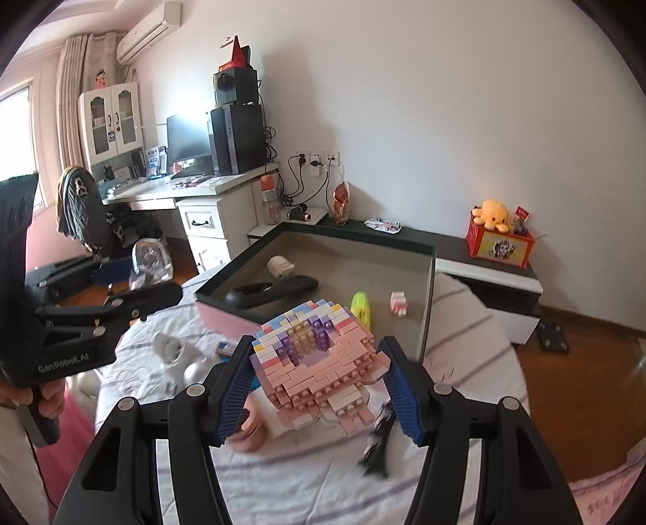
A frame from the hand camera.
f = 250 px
For this image, determine the depth of the spot at (409,461). I need it in cm. Answer in a sentence.

The z-distance from the camera to the spot at (409,461) is 16.1 cm.

For this image, determine the depth of the spot at (486,134). I need it in cm. Answer in a sentence.

The z-distance from the camera to the spot at (486,134) is 92.8 cm.

For this image, determine the depth of the spot at (298,187). I need it in cm. Answer in a sentence.

The z-distance from the camera to the spot at (298,187) is 144.7 cm.

For this image, determine the depth of the spot at (206,163). I need it in cm. Answer in a sentence.

The z-distance from the camera to the spot at (206,163) is 145.4 cm.

For this image, determine the depth of the spot at (256,70). I need it in cm. Answer in a sentence.

The z-distance from the camera to the spot at (256,70) is 115.0 cm.

For this image, determine the depth of the spot at (360,104). I need it in cm. Answer in a sentence.

The z-distance from the camera to the spot at (360,104) is 110.0 cm.

I want to know how far the spot at (443,230) is from the camera. I need it in cm. Answer in a sentence.

Measured from the camera, the spot at (443,230) is 127.2 cm away.

